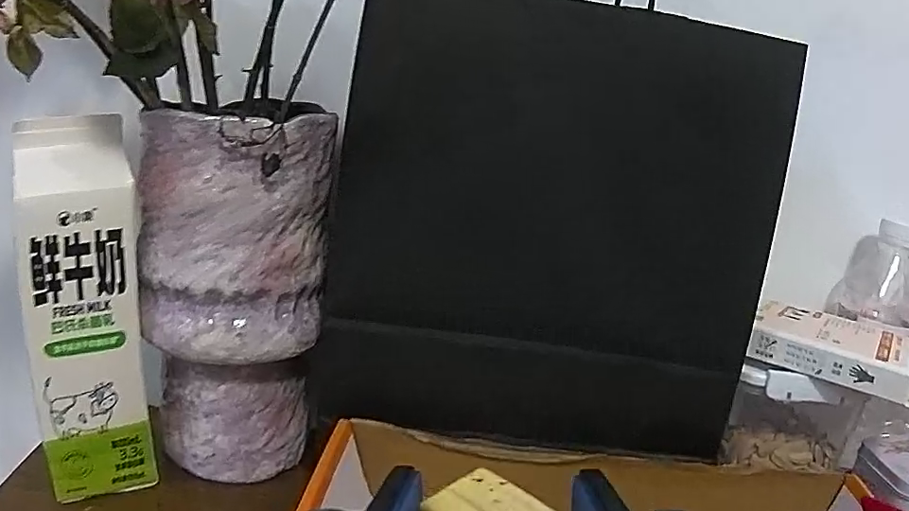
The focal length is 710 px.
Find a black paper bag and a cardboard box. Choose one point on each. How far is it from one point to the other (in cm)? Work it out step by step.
Black paper bag: pixel (552, 220), depth ≈ 39.5 cm
Cardboard box: pixel (868, 357), depth ≈ 40.2 cm
Gap across the image ≈ 21.9 cm
Depth gap = 40.2 − 39.5 = 0.7 cm
Distance = √(gap across the image² + depth gap²) = √(21.9² + 0.7²) = 21.9 cm
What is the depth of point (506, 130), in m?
0.381
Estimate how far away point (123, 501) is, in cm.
39.8
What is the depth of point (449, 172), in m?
0.387
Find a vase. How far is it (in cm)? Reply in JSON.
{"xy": [232, 194], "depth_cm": 36.8}
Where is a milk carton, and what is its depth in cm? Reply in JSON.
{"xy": [75, 185], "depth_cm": 33.7}
